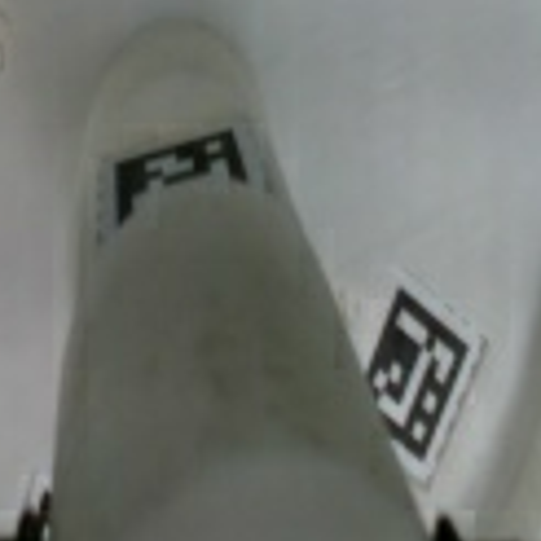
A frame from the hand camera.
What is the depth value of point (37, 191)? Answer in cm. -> 15 cm.
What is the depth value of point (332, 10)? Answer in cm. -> 15 cm.
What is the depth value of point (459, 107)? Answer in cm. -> 16 cm.
